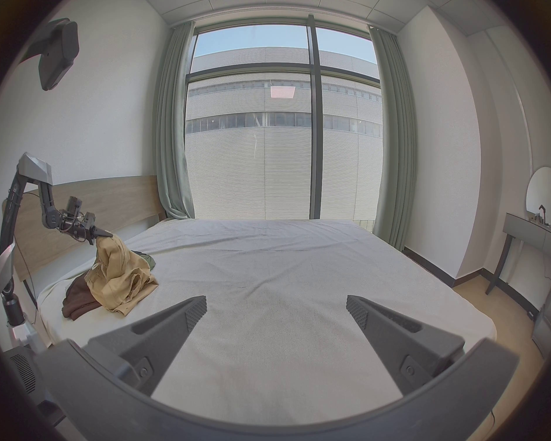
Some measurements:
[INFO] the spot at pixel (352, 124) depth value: 4.3 feet.
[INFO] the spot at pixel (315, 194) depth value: 4.7 feet.
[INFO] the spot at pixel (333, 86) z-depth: 4.0 feet.
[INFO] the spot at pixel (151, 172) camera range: 4.1 feet.
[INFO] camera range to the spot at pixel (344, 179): 4.7 feet.
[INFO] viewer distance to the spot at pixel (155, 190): 4.2 feet.
